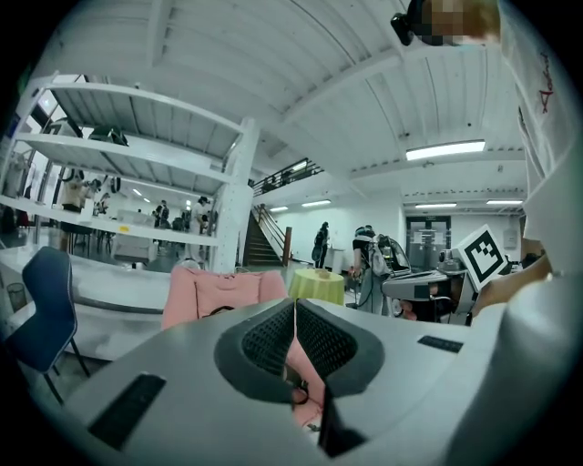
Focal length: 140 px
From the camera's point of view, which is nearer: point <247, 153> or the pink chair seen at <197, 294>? That would be the pink chair seen at <197, 294>.
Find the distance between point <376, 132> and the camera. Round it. Somewhere near 166 cm.
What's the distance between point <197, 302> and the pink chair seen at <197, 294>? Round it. Roughly 4 cm in a straight line.
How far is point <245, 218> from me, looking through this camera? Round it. It's 339 cm away.
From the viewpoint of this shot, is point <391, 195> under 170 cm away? No
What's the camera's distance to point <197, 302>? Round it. Maybe 57 cm.
